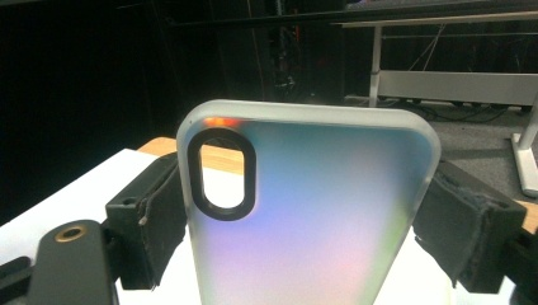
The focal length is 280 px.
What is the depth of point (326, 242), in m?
0.084
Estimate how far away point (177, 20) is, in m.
1.428
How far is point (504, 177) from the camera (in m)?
1.298
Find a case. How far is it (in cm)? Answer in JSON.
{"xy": [300, 247], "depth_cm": 8.5}
